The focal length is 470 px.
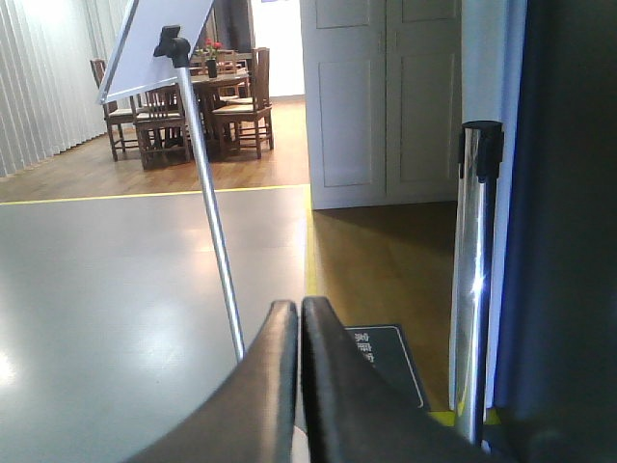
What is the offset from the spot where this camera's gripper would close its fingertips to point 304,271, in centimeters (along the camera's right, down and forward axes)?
(2.9, 26.2, 212.8)

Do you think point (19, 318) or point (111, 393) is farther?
point (19, 318)

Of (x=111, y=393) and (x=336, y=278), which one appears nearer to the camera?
(x=111, y=393)

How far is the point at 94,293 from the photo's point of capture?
223.3cm

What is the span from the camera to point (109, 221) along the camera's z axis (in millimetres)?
3160

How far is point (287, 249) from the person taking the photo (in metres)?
2.51

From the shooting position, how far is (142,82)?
0.85 m

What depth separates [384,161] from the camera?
2.94m

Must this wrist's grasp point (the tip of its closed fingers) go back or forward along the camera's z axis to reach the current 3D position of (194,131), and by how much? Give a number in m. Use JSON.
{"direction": "forward", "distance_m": 0.788}

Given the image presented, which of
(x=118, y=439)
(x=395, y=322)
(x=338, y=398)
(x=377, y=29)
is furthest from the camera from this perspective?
(x=377, y=29)

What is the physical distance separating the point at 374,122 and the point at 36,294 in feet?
6.66

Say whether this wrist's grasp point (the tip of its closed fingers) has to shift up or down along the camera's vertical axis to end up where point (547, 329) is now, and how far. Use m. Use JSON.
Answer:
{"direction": "down", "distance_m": 0.213}

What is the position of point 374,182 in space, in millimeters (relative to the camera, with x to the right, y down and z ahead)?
(482, -172, 2981)

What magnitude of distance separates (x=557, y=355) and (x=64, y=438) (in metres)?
1.33

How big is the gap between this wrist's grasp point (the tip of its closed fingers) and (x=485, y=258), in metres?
0.86

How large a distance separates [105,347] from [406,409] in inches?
76.98

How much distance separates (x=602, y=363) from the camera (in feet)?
2.60

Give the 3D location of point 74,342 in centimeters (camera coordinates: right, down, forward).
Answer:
(-86.9, 51.7, 185.7)

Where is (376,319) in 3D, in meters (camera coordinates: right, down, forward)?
(0.301, 0.420, 1.817)

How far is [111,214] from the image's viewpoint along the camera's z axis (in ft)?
10.79

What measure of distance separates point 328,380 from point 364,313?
184.0cm

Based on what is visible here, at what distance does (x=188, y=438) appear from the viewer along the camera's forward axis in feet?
0.20

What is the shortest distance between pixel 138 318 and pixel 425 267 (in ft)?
4.19

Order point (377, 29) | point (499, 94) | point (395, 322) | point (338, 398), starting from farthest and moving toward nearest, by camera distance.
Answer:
point (377, 29), point (395, 322), point (499, 94), point (338, 398)

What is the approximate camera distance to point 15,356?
1805 mm

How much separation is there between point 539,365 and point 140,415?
3.687 ft

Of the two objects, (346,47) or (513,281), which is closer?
(513,281)
